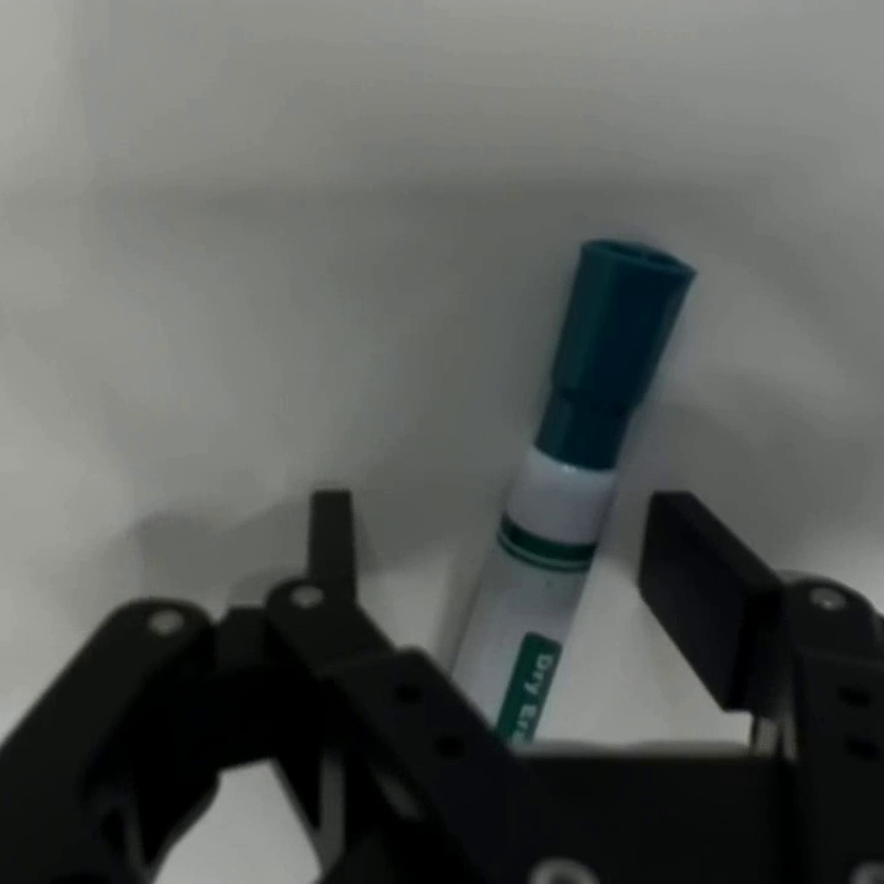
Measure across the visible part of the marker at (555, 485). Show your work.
Actual size: about 1.6 cm
Edge pixels: (520, 473), (609, 504)
Size in pixels = sqrt((609 - 520)^2 + (504 - 473)^2) = 94 px
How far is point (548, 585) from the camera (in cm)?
16.0
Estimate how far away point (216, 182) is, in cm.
15.0
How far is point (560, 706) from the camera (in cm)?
18.0
